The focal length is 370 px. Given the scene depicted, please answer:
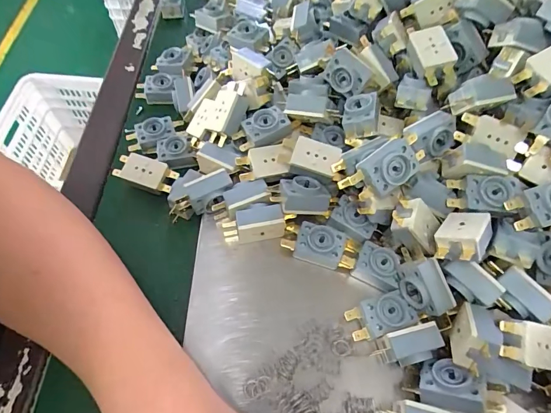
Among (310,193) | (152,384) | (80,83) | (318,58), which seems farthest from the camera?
(80,83)

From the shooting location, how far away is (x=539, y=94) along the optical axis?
266 millimetres

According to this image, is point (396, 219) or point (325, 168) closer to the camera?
point (396, 219)

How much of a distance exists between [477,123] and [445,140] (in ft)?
0.085

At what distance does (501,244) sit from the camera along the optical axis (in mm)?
247

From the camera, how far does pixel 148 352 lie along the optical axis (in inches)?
8.49

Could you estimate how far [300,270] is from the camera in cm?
29.5

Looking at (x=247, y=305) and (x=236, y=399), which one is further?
(x=247, y=305)

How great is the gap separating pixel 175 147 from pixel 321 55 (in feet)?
0.520

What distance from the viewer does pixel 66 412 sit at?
25.6cm

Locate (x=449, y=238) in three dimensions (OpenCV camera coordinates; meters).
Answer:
(0.111, 0.020, 0.234)

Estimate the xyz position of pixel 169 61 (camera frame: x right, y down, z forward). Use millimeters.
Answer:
(-119, -162, 411)

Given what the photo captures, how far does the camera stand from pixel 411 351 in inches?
9.52

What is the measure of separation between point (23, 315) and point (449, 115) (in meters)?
0.339

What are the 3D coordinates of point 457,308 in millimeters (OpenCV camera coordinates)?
(125, 70, 252)

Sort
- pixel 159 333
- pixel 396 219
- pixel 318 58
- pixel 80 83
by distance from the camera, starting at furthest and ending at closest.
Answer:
pixel 80 83, pixel 318 58, pixel 396 219, pixel 159 333

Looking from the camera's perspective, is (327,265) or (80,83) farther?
(80,83)

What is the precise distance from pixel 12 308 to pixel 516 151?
384 millimetres

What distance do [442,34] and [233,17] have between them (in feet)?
0.787

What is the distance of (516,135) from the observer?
0.909 ft

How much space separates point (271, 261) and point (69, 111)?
4.009 ft

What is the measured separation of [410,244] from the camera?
26.4 cm

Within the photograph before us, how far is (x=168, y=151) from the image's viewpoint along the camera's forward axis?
0.344 metres
